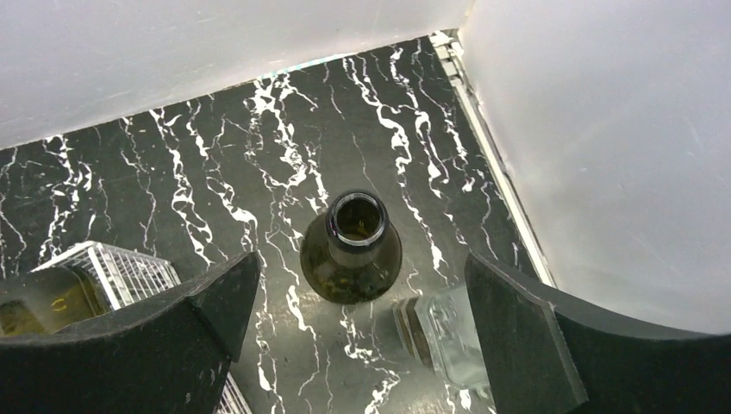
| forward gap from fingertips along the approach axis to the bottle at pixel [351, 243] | 0.01 m |
